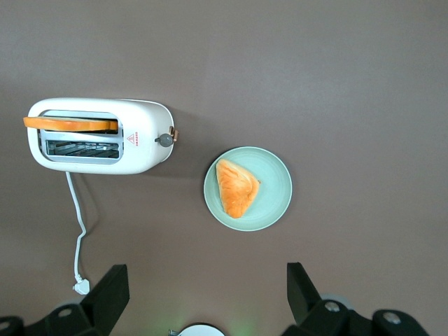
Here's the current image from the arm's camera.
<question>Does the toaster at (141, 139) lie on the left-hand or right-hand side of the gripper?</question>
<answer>left</answer>
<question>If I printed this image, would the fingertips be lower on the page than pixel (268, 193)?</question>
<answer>yes</answer>
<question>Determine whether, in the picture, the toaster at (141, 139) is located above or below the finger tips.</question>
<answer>above</answer>
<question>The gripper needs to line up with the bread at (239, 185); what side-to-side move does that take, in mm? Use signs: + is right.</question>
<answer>34</answer>
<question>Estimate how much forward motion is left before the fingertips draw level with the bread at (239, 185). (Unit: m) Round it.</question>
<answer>0.43</answer>
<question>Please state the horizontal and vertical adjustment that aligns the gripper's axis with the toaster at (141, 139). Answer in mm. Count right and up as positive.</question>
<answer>(-137, 63)</answer>
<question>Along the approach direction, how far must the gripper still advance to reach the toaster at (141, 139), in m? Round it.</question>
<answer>0.31</answer>
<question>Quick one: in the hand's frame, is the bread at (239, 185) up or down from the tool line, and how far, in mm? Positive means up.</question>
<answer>-39</answer>
